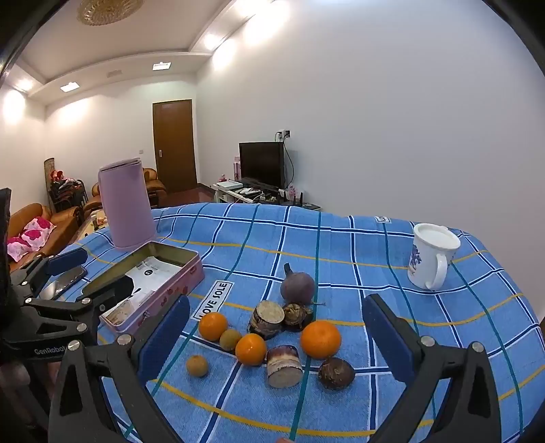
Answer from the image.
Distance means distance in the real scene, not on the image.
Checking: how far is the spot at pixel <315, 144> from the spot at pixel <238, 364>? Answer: Just about 1.70 m.
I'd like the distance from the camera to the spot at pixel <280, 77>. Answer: 1.64 m from the camera.
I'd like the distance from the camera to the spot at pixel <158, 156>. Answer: That's 3.67 m.
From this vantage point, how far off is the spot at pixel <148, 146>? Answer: Maybe 3.46 m.
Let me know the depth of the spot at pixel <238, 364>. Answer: About 0.21 m from the camera.
